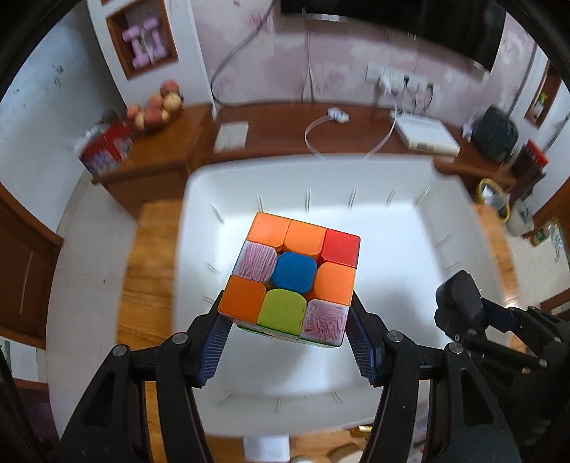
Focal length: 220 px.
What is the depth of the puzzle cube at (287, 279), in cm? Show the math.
Physical size ≈ 5.6 cm
Edges: (234, 266), (352, 295)
Size in the image = √((352 − 234)² + (295 − 266)²) = 122 px
Distance = focal length × physical size / size in the image = 220 × 5.6 / 122 = 10.1 cm
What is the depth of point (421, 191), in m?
0.249
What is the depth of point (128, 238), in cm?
102.5
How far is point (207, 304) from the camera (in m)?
0.193
